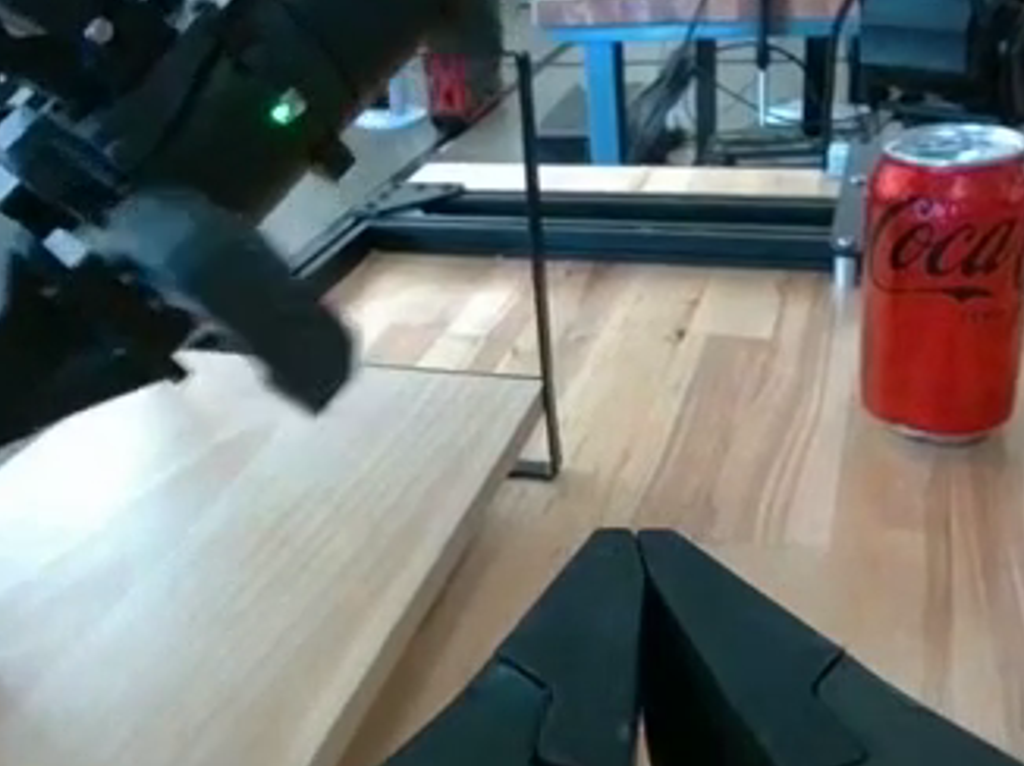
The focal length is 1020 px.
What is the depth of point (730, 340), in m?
0.536
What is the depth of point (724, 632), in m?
0.079
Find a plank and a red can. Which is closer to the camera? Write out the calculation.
Plank: at (196, 563), depth ~ 33.7 cm
Red can: at (950, 246), depth ~ 38.7 cm
Depths: 33.7 < 38.7
Answer: plank
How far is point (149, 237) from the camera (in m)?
0.202
